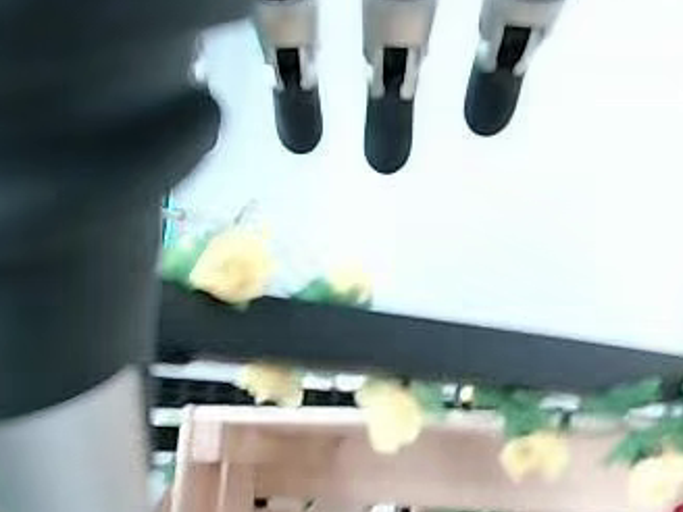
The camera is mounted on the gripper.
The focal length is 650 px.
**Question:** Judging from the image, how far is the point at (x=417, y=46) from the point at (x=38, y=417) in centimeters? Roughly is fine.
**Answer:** Just about 13 cm.

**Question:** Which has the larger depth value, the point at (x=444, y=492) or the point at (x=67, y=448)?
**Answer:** The more distant is the point at (x=444, y=492).

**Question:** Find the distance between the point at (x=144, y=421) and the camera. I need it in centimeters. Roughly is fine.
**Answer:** About 8 cm from the camera.

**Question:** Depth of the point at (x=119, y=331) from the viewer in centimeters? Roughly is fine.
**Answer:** About 7 cm.

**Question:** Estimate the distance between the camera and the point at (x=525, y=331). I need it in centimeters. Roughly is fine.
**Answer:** The depth is 36 cm.

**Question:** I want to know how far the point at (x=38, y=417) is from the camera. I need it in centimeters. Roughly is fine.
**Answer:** Depth: 7 cm.

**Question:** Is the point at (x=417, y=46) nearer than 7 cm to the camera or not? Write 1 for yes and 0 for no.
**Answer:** 0

